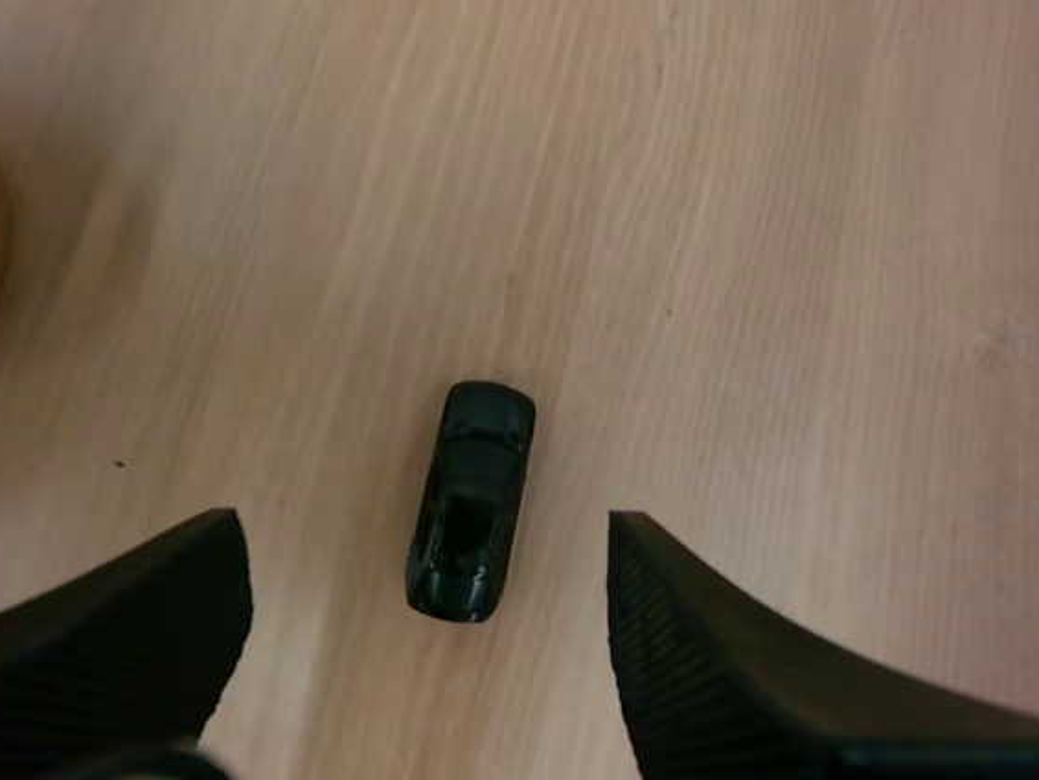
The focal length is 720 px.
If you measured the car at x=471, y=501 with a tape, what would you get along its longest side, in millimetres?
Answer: 67 millimetres
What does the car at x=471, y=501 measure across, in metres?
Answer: 0.027 metres
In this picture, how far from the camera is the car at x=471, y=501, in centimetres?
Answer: 19.7 centimetres
